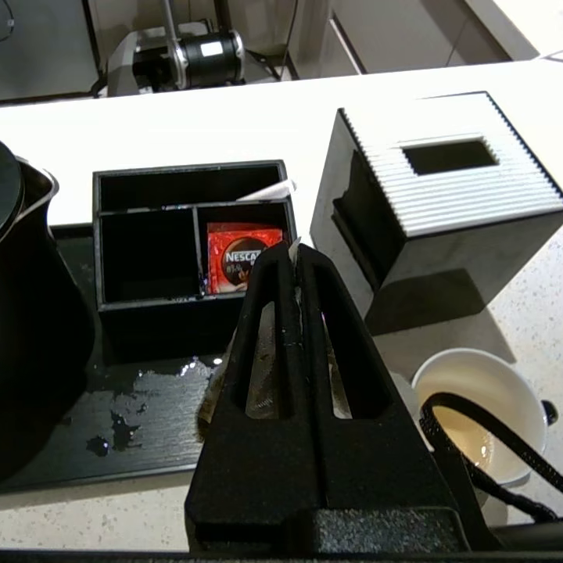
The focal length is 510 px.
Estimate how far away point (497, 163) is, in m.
0.37
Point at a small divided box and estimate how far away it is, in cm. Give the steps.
Position in the image: (166, 319)
Opposite edges: (189, 166), (202, 353)
Size in pixels = √((202 - 189)² + (353 - 166)²) = 187 px
Actual size ≈ 16.0 cm
Depth = focal length × actual size / size in pixels = 510 × 16.0 / 187 = 43.6 cm
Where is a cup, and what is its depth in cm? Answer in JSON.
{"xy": [465, 372], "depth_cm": 36.0}
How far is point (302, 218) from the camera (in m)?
0.53
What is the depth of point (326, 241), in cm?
47.4
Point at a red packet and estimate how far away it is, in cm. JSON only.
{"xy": [239, 241], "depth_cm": 43.6}
